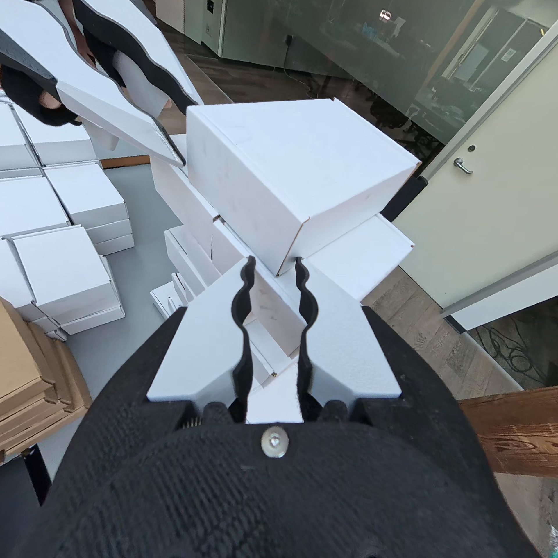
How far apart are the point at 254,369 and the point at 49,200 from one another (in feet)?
1.890

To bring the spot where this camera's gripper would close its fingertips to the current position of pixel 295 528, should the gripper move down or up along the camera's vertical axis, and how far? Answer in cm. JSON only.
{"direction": "down", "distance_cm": 5.5}

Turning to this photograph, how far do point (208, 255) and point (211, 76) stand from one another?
424.9 centimetres

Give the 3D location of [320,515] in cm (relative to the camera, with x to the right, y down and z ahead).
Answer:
(0.7, 4.1, 4.1)

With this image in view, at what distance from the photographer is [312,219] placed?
122 millimetres

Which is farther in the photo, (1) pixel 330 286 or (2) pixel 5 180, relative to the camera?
(2) pixel 5 180

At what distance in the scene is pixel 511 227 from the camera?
1.588 m

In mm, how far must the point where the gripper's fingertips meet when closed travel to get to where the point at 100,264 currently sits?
452

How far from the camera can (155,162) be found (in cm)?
20.3

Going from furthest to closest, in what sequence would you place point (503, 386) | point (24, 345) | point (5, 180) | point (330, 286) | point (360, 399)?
1. point (503, 386)
2. point (5, 180)
3. point (24, 345)
4. point (330, 286)
5. point (360, 399)

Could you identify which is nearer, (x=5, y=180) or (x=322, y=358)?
(x=322, y=358)

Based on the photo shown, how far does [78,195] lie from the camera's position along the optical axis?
0.517 metres

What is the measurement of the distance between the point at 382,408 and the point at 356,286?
0.115 meters

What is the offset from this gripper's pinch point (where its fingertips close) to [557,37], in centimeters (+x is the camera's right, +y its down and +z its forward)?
(138.0, -118.1, 100.6)

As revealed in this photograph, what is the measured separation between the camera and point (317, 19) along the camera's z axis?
79.66 inches

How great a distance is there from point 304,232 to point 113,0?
0.175m

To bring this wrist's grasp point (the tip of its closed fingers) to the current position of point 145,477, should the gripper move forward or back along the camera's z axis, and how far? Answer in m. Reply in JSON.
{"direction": "back", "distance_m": 0.108}

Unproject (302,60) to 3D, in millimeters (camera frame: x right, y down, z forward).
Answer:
(423, -3896, 4181)

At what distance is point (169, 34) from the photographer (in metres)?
3.643

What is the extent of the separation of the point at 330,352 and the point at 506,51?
221.0 cm

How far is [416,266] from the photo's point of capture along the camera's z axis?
2153 mm

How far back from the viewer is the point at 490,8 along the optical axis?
1311mm

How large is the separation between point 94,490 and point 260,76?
518.9cm

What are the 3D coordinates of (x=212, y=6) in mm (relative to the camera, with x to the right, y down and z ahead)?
(-956, -3926, 3370)

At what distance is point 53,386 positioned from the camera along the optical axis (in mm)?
359

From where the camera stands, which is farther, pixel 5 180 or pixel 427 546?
pixel 5 180

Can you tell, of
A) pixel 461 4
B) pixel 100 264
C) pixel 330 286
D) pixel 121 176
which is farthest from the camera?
pixel 461 4
